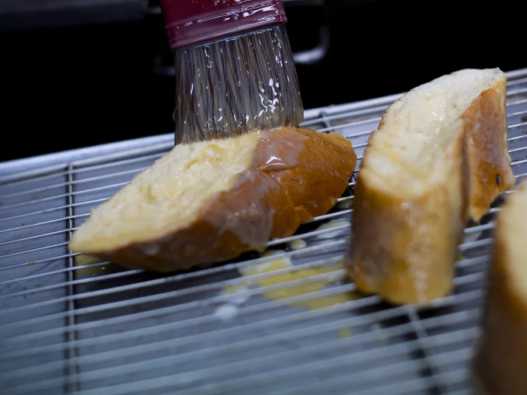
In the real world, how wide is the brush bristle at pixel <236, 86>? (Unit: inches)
~2.0 in.
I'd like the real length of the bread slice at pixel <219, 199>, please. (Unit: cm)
~10.8 cm.
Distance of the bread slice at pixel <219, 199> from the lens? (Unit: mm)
~237 mm.
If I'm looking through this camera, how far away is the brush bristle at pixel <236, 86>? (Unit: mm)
~263 mm.
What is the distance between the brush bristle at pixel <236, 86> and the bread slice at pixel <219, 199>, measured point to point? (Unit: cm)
~5.1 cm.
